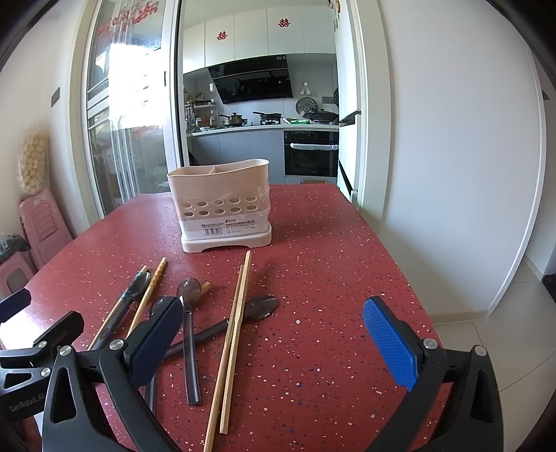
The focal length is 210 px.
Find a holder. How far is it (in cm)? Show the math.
Position in the image: (219, 205)
Edge pixels: (176, 212), (270, 201)
Span in pixels = sqrt((270 - 176)**2 + (212 - 201)**2) = 95 px
Physical span ~ 14.7 cm
Distance from the camera = focal length * physical span / span in pixels = 210 * 14.7 / 95 = 32.5 cm
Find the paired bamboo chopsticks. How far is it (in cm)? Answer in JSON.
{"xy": [232, 333], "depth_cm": 18.9}
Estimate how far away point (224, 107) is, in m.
2.248
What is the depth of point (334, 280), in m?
0.265
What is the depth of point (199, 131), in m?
2.102
